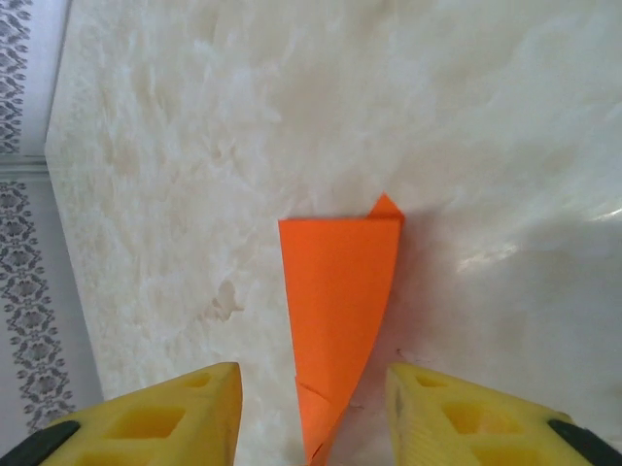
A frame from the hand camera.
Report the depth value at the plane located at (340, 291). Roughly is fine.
Depth: 19 centimeters.
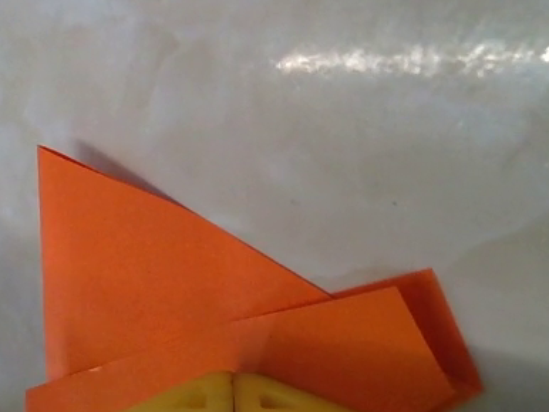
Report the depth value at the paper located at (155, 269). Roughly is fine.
Depth: 10 centimeters.
